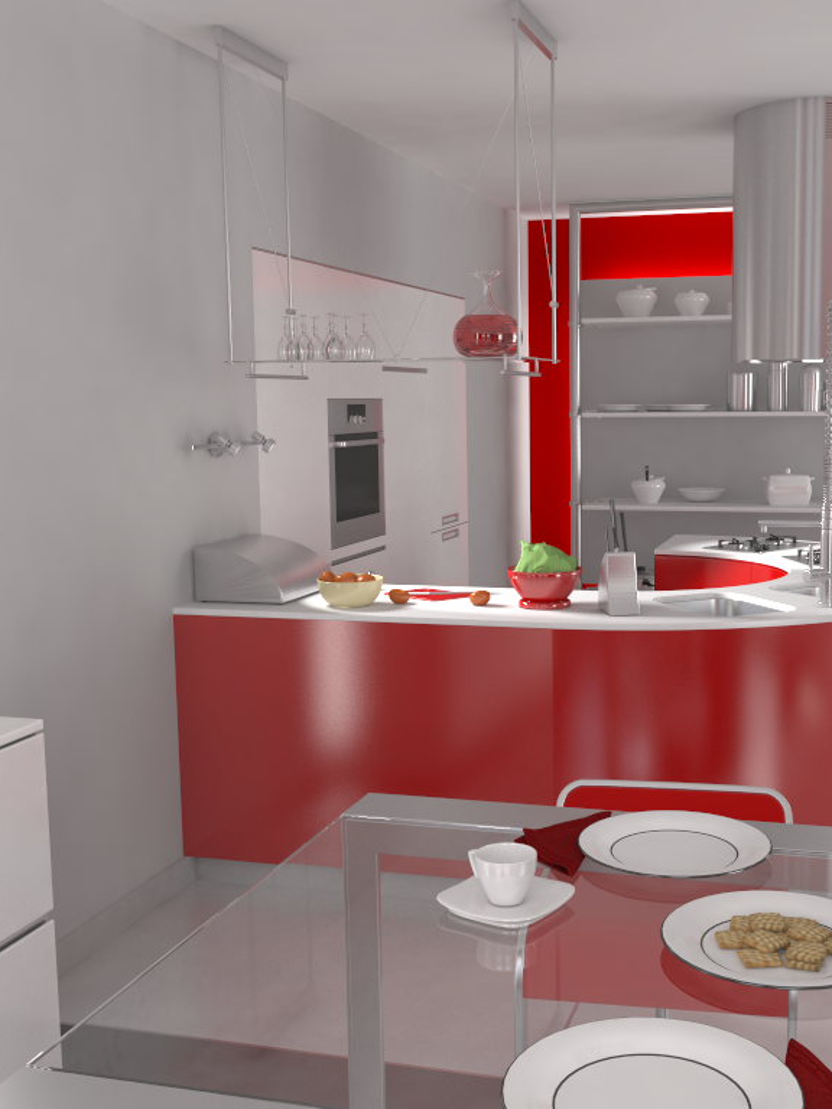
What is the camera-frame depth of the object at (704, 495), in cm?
727.1
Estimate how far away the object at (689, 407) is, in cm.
702.5
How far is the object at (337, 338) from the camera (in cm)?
396.0
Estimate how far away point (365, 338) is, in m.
3.907
